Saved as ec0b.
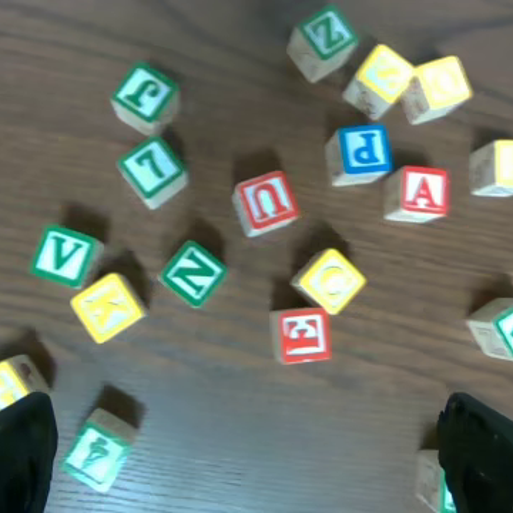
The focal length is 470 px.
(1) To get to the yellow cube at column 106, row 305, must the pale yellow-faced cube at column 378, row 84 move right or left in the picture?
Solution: left
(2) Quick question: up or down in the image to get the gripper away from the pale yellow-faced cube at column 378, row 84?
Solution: down
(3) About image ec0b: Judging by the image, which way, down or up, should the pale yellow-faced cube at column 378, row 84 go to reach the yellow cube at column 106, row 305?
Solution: down
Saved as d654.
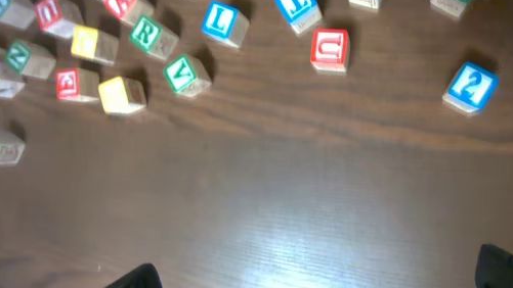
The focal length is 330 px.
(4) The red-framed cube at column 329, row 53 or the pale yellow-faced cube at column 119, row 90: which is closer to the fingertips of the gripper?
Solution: red-framed cube
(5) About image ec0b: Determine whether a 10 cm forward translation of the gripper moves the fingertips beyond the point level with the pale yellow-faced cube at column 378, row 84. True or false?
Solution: False.
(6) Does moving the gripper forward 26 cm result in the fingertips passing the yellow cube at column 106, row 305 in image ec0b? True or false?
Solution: True.
